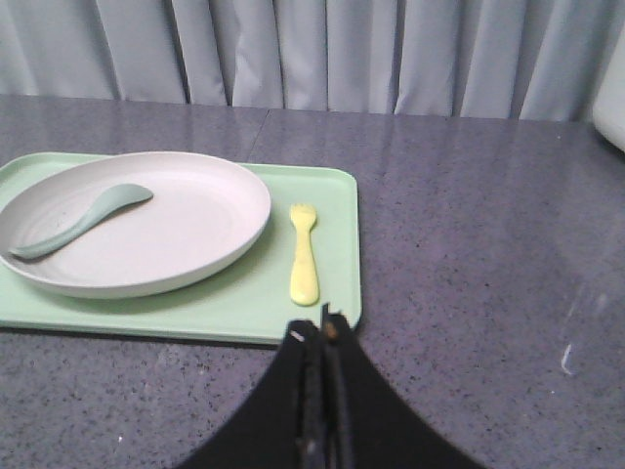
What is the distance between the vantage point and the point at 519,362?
32.3 centimetres

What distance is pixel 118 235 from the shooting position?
16.80 inches

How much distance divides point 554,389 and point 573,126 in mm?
534

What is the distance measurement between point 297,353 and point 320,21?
675 millimetres

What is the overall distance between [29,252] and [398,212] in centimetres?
33.1

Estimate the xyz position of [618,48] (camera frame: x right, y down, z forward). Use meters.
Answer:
(0.390, -0.220, 0.610)

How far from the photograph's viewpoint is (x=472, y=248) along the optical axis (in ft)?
1.43

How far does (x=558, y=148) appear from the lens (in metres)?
0.64

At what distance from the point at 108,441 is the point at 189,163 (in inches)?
12.05

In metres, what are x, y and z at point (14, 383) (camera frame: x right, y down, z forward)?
(-0.182, 0.099, 0.298)

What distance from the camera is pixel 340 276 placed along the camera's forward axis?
393mm

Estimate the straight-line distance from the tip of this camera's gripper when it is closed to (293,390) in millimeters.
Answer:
36

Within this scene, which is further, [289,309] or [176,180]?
[176,180]

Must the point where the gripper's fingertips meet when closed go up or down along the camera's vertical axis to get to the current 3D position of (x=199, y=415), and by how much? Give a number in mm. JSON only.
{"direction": "down", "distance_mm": 80}

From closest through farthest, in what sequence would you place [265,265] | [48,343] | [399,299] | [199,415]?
[199,415]
[48,343]
[399,299]
[265,265]

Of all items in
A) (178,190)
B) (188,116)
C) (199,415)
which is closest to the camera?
(199,415)

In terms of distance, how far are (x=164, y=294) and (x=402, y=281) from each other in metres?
0.19

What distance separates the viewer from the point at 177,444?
26.6 centimetres

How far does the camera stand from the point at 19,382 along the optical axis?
29.9 centimetres

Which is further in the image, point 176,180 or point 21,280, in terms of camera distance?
point 176,180

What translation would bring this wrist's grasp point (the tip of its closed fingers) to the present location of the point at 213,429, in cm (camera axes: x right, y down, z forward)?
(-5.7, 8.5, 15.8)

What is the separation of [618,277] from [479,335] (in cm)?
15.5

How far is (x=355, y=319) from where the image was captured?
0.34 metres

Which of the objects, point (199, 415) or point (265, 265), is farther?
point (265, 265)

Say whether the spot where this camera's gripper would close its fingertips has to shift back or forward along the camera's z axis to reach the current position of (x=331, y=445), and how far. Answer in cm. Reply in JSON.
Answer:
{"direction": "back", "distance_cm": 3.8}

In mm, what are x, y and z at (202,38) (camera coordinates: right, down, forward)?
(-157, -272, 712)

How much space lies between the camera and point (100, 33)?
0.72m
